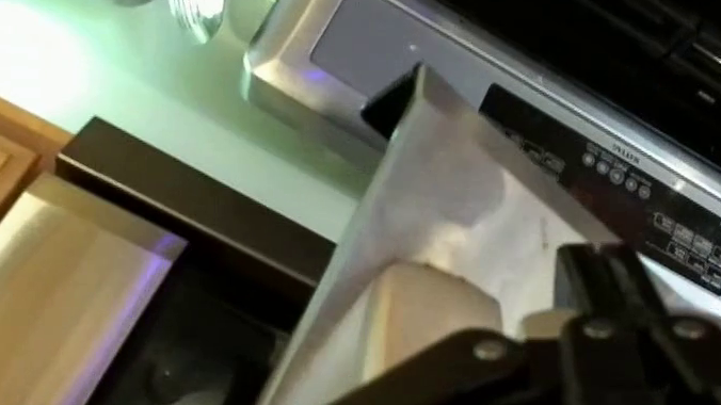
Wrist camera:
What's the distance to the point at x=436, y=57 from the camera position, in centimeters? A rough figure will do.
80 centimeters
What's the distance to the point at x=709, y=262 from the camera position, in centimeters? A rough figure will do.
80 centimeters
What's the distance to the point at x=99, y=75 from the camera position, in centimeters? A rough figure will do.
83 centimeters
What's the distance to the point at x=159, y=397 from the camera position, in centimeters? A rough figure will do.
39 centimeters
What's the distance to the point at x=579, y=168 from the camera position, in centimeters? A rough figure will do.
80 centimeters
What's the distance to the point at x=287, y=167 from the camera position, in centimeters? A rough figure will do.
83 centimeters
